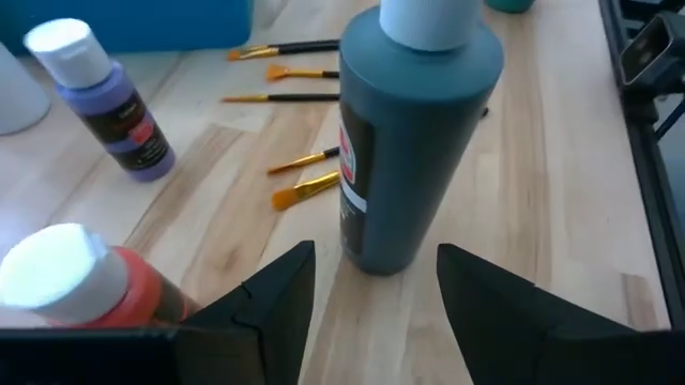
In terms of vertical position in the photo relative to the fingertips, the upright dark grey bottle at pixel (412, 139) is further up.
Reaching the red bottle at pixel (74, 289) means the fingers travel 3.5 in to the left, 0.2 in down and 0.5 in back.
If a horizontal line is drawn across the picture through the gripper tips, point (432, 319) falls below it.
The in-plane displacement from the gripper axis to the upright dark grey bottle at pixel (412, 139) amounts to 0.4 in to the right and 1.4 in up.
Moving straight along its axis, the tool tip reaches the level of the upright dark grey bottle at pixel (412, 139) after 0.3 in.
